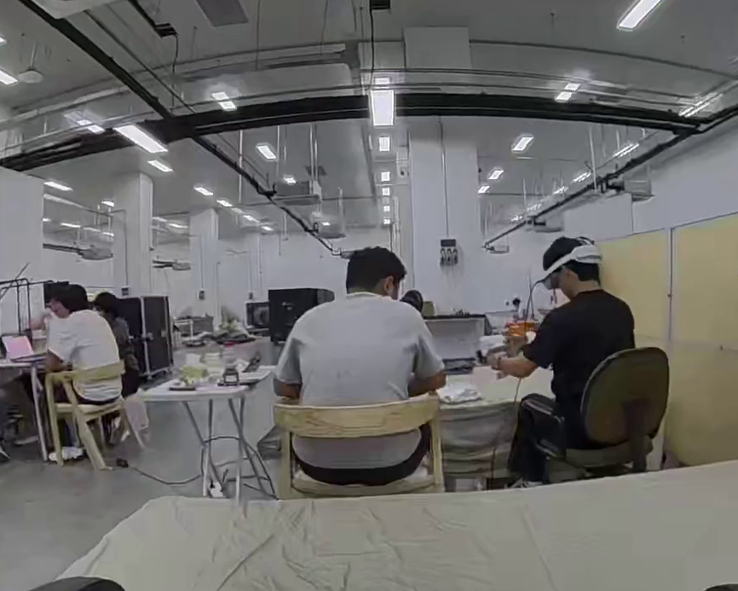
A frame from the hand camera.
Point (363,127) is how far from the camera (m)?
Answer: 7.474 m
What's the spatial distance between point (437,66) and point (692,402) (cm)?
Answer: 621.0 cm
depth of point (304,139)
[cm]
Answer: 779.6 cm
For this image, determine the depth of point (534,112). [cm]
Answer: 627.6 cm
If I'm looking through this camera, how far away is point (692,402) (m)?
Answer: 2.157 m
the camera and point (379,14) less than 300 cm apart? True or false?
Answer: false
